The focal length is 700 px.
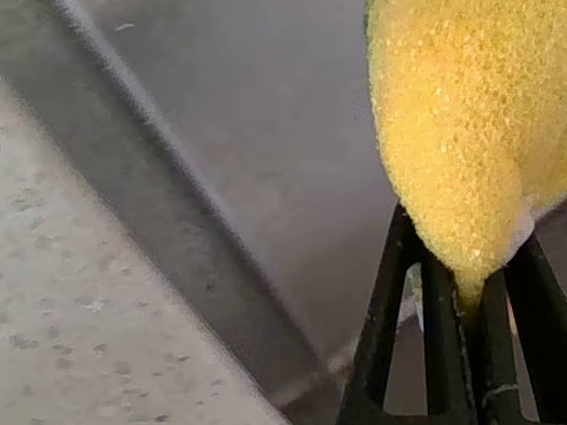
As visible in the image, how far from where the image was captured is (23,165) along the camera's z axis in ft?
0.578

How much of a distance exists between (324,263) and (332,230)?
0.021 metres

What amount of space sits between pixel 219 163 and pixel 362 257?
0.358 feet

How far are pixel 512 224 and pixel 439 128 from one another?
18 millimetres

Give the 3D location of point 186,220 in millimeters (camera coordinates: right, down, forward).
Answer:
(-50, 5, 385)

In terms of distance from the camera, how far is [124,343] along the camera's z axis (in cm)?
19.0

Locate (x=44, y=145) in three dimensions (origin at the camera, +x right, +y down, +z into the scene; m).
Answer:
(-0.055, -0.016, 0.176)

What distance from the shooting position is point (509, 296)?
100 mm

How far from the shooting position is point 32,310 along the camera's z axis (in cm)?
18.3

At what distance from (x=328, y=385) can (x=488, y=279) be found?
1.152 ft

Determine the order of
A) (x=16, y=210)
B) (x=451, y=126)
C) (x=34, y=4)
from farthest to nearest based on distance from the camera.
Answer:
(x=34, y=4) → (x=16, y=210) → (x=451, y=126)

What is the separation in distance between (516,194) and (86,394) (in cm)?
13.8

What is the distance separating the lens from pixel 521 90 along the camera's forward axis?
8.6 centimetres

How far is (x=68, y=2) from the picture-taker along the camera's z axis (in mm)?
371

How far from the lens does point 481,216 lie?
0.092 metres

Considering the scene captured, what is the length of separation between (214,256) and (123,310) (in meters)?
0.206

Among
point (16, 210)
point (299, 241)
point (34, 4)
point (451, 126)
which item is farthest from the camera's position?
point (299, 241)

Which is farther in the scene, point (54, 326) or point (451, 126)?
point (54, 326)

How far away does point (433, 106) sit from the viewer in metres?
0.088

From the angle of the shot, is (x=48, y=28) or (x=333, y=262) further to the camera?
(x=333, y=262)

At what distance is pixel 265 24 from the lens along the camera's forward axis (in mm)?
401

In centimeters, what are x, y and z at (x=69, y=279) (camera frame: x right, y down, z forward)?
(-5.2, 1.7, 18.3)
